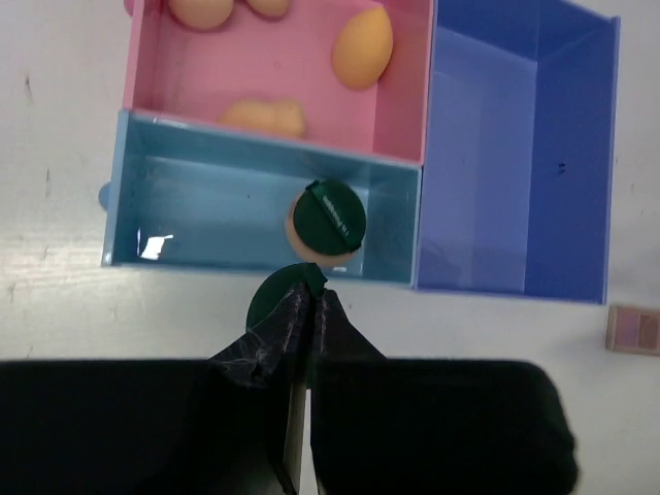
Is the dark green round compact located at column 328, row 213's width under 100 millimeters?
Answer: yes
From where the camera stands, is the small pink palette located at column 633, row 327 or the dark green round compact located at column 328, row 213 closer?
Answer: the dark green round compact
